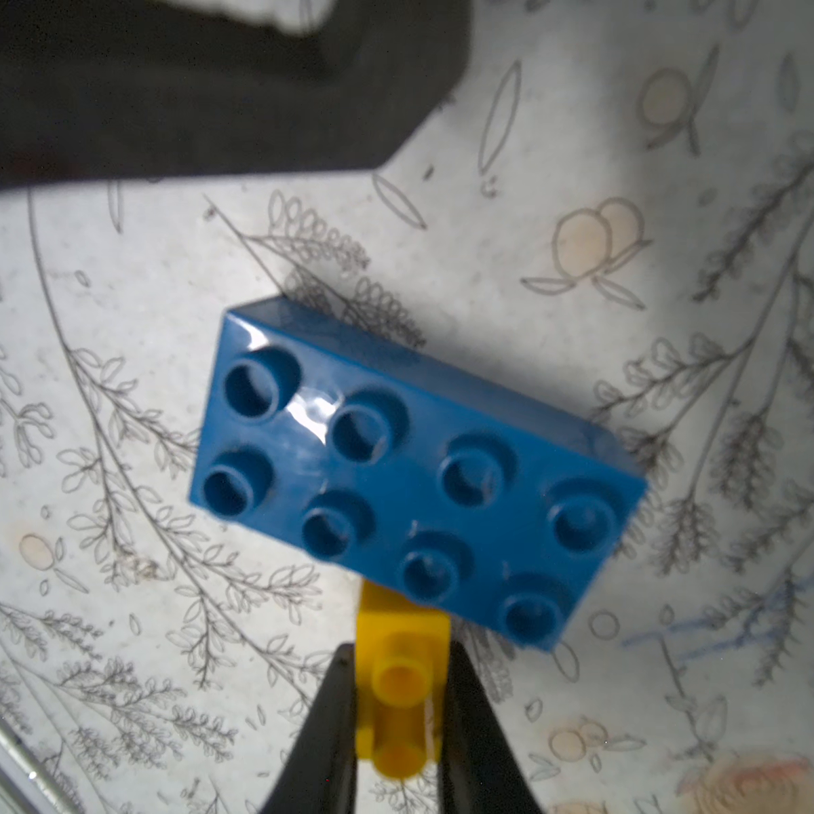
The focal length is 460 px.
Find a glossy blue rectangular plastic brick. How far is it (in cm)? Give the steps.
Pixel: (434, 481)
Endpoints: (210, 389), (607, 555)
Apparent size = sqrt((607 - 210)^2 + (555 - 389)^2) = 430 px
True size ≈ 6.0 cm
Depth = focal length * true size / apparent size = 460 * 6.0 / 430 = 6.4 cm
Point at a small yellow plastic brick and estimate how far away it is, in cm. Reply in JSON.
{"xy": [402, 634], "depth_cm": 7.6}
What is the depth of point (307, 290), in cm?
8.0
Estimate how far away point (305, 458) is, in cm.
6.8
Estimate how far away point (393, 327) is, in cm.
8.0
